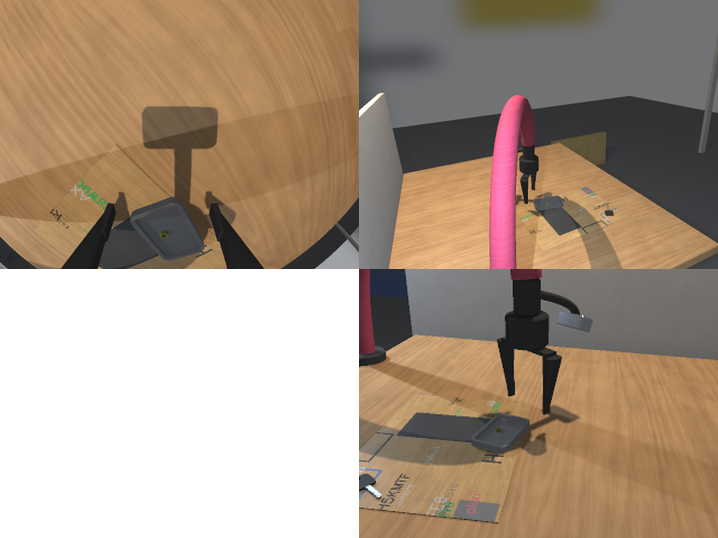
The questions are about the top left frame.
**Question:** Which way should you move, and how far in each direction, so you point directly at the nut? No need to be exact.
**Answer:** Jog 1 mm right and 61 mm down.

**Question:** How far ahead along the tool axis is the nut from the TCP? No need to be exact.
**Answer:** Roughly 21 mm.

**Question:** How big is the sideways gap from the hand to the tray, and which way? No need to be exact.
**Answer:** Close to 11 mm right.

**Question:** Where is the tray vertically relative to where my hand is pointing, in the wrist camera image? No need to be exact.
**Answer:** Approximately 51 mm down.

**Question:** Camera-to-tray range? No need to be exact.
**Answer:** The depth is 184 mm.

